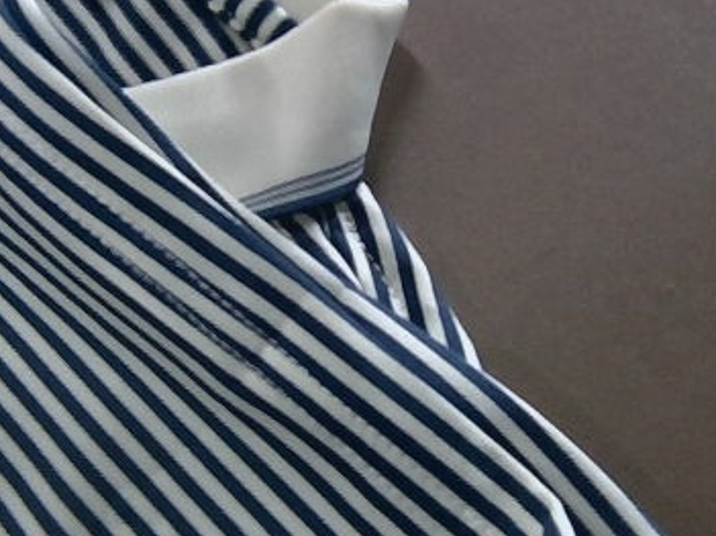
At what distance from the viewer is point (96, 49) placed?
0.22m

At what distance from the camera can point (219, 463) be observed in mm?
182

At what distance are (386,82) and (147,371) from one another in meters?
0.08

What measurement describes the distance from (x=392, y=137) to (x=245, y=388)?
6.7 centimetres

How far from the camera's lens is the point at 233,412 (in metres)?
0.18

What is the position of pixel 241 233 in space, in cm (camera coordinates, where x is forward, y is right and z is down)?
(18.1, -2.2, -0.7)

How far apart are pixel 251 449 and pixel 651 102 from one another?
0.365 ft

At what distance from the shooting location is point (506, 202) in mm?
201

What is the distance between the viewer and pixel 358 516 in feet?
0.58

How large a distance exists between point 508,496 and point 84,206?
9.8 cm

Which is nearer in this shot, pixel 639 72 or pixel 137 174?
pixel 137 174

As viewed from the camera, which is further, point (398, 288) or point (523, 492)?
point (398, 288)

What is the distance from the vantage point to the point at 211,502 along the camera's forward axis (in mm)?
180

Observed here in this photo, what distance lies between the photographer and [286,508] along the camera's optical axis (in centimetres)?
17.8

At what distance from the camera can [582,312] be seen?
19.1 cm

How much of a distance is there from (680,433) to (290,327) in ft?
0.25

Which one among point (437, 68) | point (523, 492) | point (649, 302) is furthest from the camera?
point (437, 68)

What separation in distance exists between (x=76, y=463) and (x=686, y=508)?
0.383 ft

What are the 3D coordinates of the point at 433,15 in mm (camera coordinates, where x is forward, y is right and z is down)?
(219, 17, -58)

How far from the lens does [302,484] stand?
0.18 m

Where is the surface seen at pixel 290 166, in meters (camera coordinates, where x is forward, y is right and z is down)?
(0.194, -0.014, -0.021)

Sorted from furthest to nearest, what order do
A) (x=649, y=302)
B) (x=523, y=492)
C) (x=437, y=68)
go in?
(x=437, y=68), (x=649, y=302), (x=523, y=492)
